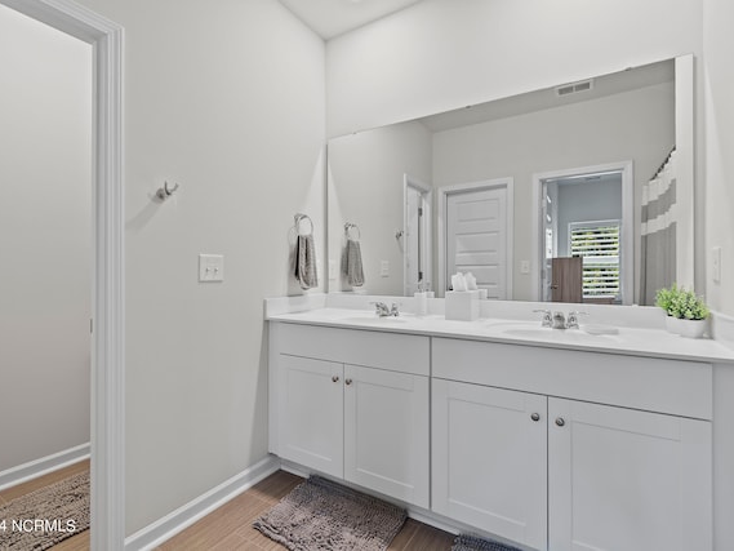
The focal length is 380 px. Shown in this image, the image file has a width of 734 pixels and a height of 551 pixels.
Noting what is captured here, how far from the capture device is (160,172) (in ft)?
5.27

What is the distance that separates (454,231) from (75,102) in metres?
2.35

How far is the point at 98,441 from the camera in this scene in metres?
1.43

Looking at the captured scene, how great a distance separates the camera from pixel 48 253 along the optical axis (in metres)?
2.18

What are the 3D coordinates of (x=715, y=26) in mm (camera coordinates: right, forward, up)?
(1257, 1356, 898)

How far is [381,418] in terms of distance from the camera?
1688mm

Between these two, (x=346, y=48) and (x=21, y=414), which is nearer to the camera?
(x=21, y=414)

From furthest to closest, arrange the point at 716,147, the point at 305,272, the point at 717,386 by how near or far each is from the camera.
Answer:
1. the point at 305,272
2. the point at 716,147
3. the point at 717,386

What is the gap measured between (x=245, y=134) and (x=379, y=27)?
44.1 inches

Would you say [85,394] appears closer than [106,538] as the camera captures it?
No

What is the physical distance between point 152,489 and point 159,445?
0.17m

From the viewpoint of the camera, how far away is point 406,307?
2247 millimetres

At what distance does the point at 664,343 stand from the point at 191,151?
2006 mm

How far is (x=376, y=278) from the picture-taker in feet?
7.88

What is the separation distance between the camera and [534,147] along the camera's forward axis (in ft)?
6.16

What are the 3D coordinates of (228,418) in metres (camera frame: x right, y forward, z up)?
(-0.68, 1.89, -0.71)

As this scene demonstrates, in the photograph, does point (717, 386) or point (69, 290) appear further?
point (69, 290)

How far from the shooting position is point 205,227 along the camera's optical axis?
1785mm

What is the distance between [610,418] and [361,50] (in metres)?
2.38

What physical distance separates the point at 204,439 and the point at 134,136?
1.34 m

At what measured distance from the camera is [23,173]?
208 cm

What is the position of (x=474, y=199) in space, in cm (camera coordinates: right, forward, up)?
(58, 205, 41)

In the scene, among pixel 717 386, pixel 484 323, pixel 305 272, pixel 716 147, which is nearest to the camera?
pixel 717 386
